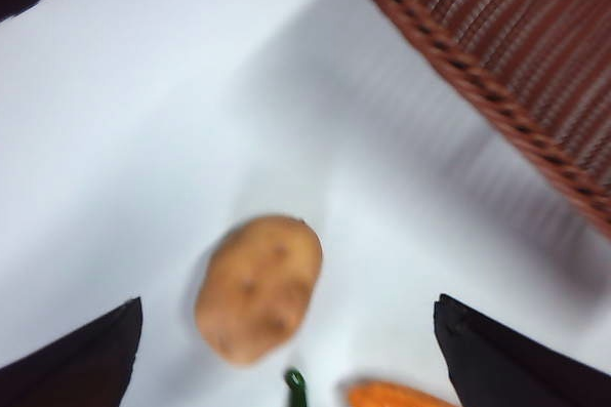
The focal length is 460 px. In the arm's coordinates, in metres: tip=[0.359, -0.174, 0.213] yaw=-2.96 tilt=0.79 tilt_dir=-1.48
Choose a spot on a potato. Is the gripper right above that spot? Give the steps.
Potato: pixel (259, 287)
Going straight down, the gripper lands at: (266, 378)
Error right in the picture ≈ -0.007 m
Error up in the picture ≈ 0.042 m
Picture right, in the arm's axes = (cos(yaw), sin(yaw)) = (cos(-2.96), sin(-2.96)) = (-0.984, -0.181)
Picture up, in the arm's axes = (-sin(yaw), cos(yaw)) = (0.181, -0.984)
Move = error right * picture right + error up * picture up = -0.007 * (-0.984, -0.181) + 0.042 * (0.181, -0.984) = (0.014, -0.040) m
New position = tip + move = (0.359, -0.174) + (0.014, -0.040) = (0.373, -0.214) m
Distance to move = sqrt(0.014^2 + (-0.040)^2) = 0.042 m
Lined up (within 0.02 m)? 0.042 >= 0.02, so no
